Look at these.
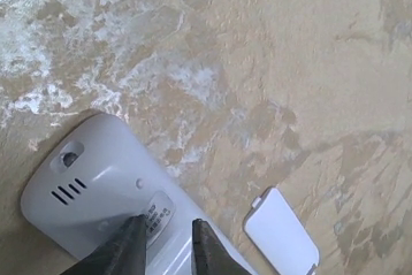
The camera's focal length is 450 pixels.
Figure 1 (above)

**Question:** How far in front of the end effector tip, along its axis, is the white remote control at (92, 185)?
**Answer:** 0.006 metres

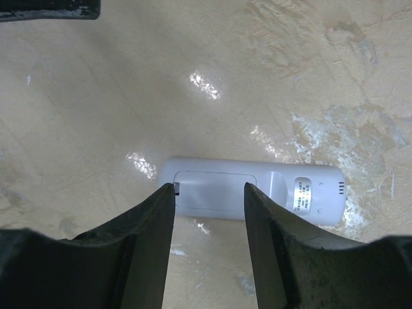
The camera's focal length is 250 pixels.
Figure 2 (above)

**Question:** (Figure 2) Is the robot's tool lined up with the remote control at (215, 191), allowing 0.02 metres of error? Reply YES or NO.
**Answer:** NO

